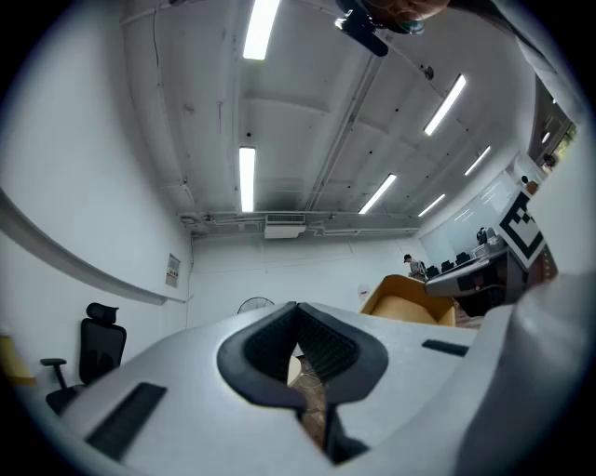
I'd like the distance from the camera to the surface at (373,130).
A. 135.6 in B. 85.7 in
B.
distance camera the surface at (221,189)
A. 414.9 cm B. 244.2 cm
B.
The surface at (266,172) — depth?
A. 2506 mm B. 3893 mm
A.
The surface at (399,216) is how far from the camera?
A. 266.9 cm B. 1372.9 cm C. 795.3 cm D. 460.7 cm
D.
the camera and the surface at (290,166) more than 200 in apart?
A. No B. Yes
A.
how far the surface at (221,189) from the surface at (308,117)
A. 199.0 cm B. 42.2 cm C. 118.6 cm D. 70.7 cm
A.
